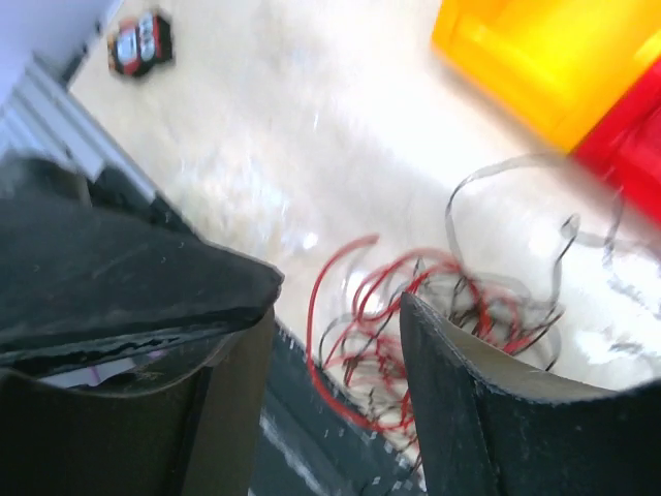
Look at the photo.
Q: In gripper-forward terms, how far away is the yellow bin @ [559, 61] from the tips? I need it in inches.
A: approx. 7.5 in
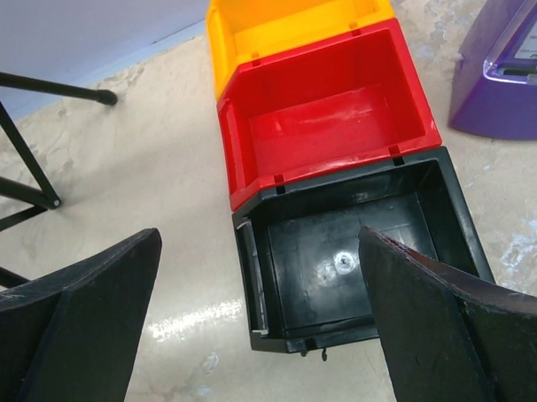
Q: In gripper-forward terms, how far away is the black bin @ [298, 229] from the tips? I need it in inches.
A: approx. 4.2 in
